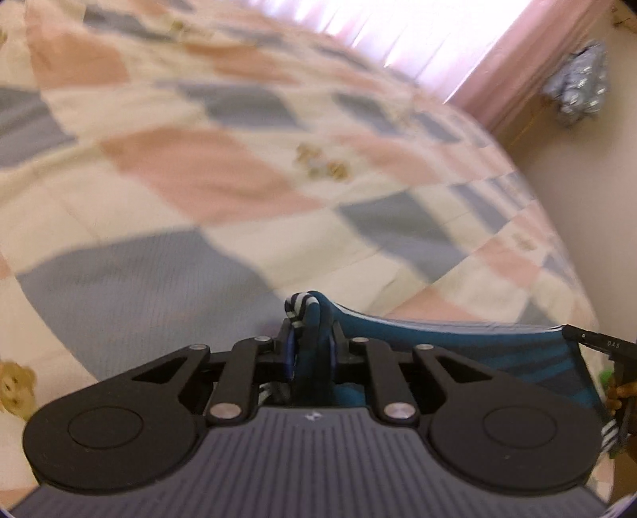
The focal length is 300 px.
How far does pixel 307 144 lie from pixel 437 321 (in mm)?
182

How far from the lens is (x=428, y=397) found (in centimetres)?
7.3

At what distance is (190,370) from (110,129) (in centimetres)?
18.2

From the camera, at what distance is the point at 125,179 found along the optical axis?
0.147 metres

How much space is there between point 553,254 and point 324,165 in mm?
473

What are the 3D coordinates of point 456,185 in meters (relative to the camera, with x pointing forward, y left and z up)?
(0.354, -0.190, 0.091)

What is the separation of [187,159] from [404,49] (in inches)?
60.62

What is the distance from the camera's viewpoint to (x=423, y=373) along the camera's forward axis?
79 mm

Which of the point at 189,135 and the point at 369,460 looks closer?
the point at 369,460

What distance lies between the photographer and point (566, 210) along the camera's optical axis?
1.359 metres

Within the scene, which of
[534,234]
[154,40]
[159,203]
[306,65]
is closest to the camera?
[159,203]

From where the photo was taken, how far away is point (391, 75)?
46.4 cm

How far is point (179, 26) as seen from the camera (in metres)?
0.256

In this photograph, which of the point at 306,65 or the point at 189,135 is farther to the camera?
the point at 306,65

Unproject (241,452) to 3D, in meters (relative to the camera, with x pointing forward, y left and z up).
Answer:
(0.045, 0.014, -0.037)

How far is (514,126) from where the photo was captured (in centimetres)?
154.0

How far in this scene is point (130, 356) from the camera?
0.350ft
